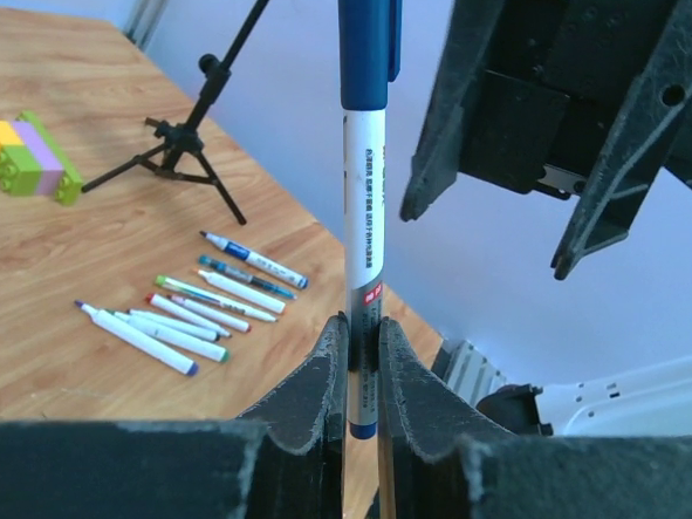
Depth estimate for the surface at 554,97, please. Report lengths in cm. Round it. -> Somewhere near 22 cm.
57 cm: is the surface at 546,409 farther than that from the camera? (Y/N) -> N
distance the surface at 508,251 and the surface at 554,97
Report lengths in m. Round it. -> approx 0.53 m
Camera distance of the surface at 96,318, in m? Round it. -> Somewhere near 0.42 m.
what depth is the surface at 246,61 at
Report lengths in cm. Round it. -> About 80 cm.
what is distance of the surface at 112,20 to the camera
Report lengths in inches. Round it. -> The surface at 112,20 sits about 31 in away.
